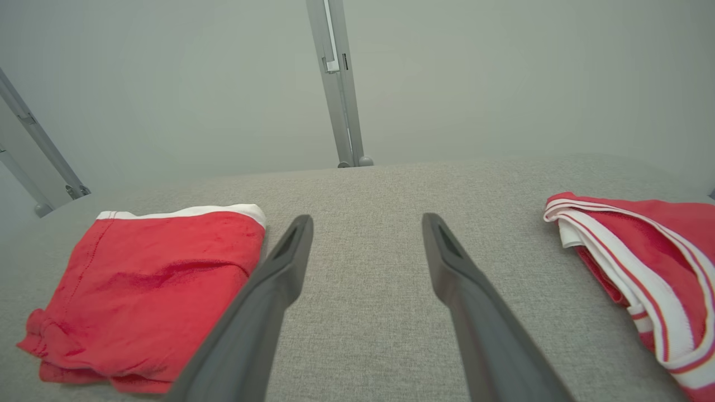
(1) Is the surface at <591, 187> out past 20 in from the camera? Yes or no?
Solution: No
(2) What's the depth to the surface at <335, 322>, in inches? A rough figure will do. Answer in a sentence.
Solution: The surface at <335, 322> appears at a camera distance of 8 in.
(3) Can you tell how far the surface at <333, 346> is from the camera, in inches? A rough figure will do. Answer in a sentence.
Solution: The surface at <333, 346> is at a depth of 8 in.
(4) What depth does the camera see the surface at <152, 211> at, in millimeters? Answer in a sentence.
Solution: The surface at <152, 211> has a depth from the camera of 391 mm.
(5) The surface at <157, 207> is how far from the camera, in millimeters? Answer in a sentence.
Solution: The z-distance from the camera to the surface at <157, 207> is 398 mm.
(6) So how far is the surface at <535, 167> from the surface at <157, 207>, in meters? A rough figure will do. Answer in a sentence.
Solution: Between the surface at <535, 167> and the surface at <157, 207>, the distance is 0.52 m.
